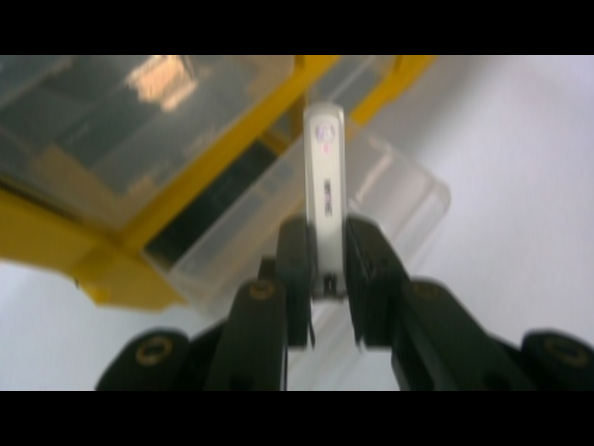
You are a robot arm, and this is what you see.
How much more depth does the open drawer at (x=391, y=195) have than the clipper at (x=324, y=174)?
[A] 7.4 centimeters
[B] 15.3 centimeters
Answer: B
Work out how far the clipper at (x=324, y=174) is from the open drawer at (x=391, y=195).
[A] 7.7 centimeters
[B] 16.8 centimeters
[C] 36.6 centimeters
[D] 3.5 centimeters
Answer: B
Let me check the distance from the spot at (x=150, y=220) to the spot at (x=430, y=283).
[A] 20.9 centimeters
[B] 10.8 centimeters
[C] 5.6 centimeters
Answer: B
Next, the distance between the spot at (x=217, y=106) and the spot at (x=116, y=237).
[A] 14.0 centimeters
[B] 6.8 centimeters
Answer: B
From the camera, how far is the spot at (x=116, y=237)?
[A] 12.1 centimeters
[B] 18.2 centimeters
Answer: A
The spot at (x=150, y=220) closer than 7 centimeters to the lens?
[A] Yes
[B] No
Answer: B
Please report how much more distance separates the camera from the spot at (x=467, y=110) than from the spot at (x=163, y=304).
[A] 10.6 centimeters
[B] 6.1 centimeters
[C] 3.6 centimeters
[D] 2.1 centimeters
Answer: A
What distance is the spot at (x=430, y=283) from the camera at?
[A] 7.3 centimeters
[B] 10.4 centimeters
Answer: A
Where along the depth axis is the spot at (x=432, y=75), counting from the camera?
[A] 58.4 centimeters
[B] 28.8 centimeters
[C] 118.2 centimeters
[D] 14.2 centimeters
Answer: B
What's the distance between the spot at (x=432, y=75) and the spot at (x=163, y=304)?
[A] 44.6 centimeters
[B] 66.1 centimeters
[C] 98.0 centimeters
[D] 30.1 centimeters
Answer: D
